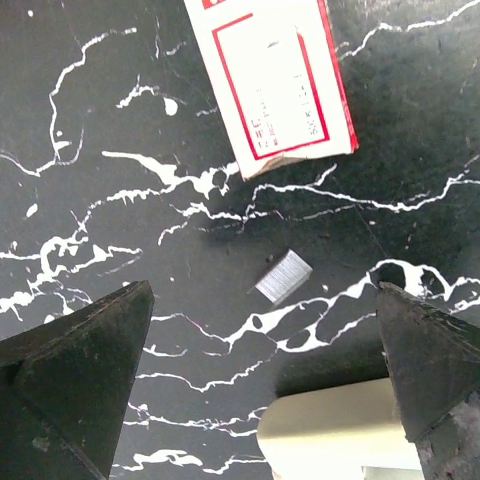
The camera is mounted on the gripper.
[request] How far ahead along the tool axis is the box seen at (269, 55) from the TCP in cm? Tell me briefly.
[reply] Close to 3.7 centimeters.
[request] Sideways move to line up with the box, please. I need it in cm. Reply in plain English.
[reply] 0.2 centimeters to the right to line up with the box.
